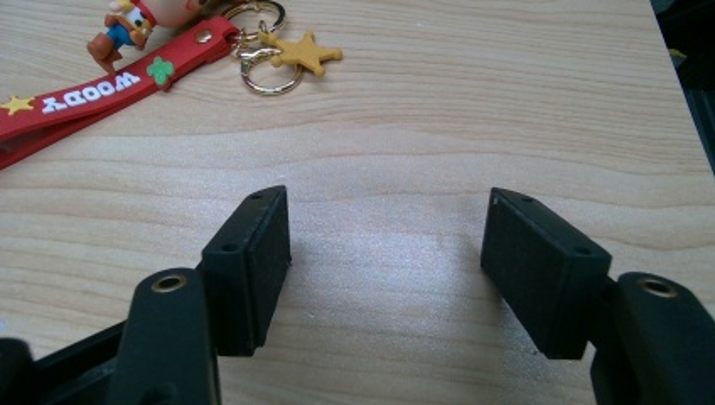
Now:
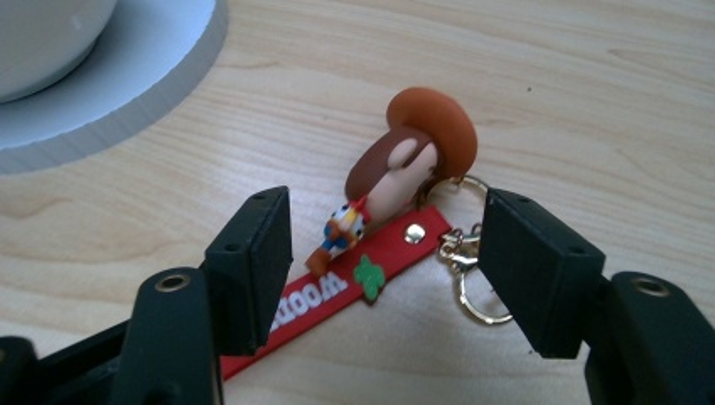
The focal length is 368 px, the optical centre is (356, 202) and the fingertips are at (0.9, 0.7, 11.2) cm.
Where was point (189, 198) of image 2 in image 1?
out of view
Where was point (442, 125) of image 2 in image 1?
out of view
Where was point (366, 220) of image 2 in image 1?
[146, 14]
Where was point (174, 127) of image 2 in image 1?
out of view
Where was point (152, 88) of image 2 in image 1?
out of view
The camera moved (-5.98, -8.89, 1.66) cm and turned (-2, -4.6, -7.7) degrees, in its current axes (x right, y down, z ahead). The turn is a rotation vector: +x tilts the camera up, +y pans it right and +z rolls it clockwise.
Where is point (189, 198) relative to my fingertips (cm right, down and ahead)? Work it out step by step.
Match in image 1: out of view, so can't triangulate
Depth ≈ 14.5 cm
Right of the camera = (x - centre x) · depth / focal length = (189 - 356) · 14.5 / 368 = -6.6 cm
Down from the camera = (y - centre y) · depth / focal length = (198 - 202) · 14.5 / 368 = -0.2 cm
Offset = (right, down, depth) - fingertips = (-6.6, -0.2, 14.5) - (0.9, 0.7, 11.2) = (-7.5, -0.9, 3.3) cm
Would closing now pinch that exact spot? no
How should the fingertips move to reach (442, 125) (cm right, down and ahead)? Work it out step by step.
Match in image 1: out of view, so can't triangulate
Depth ≈ 11.9 cm
Right of the camera = (x - centre x) · depth / focal length = (442 - 356) · 11.9 / 368 = 2.8 cm
Down from the camera = (y - centre y) · depth / focal length = (125 - 202) · 11.9 / 368 = -2.5 cm
Offset = (right, down, depth) - fingertips = (2.8, -2.5, 11.9) - (0.9, 0.7, 11.2) = (1.9, -3.2, 0.7) cm
Would closing now pinch that exact spot? no
